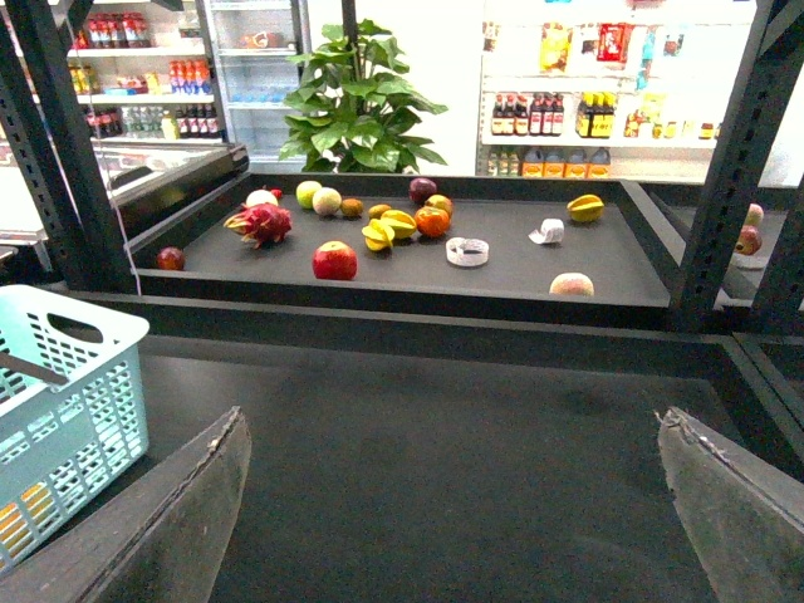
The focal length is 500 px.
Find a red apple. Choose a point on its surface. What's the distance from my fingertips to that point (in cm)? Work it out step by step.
Where the fingertips would meet: at (442, 419), depth ≈ 10.0 cm
Red apple: at (333, 258), depth ≈ 105.4 cm
Ahead = object depth − fingertip depth = 105.4 − 10.0 = 95.4 cm
Right of the fingertips ≈ -15.4 cm
Down from the fingertips ≈ -12.6 cm
Distance = √(ahead² + right² + down²) = √(95.4² + (-15.4)² + (-12.6)²) = 97.5 cm
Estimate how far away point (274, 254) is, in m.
1.22
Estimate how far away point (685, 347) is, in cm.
75.7
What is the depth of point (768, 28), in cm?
55.7
